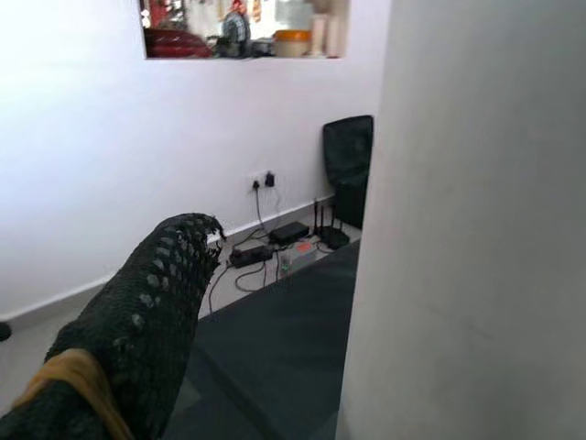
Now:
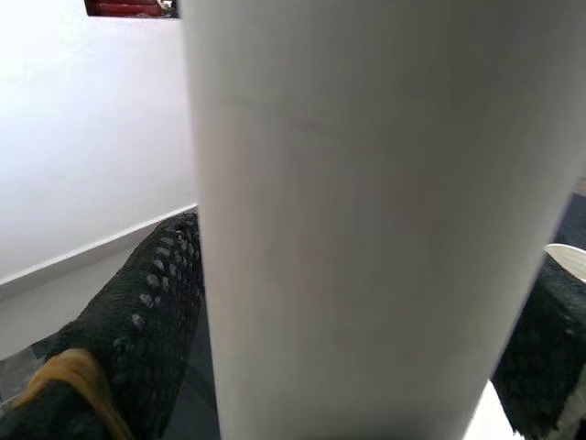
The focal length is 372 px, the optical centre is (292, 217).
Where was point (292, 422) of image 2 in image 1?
out of view
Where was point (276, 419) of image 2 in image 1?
out of view
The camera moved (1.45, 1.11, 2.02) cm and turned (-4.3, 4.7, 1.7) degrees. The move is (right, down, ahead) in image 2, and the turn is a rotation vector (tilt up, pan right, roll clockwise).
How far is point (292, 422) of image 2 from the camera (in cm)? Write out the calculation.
In image 1: out of view, so can't triangulate
Depth by eye ≈ 6.0 cm
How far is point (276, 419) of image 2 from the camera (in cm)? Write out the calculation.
In image 1: out of view, so can't triangulate
Depth by eye ≈ 6.1 cm
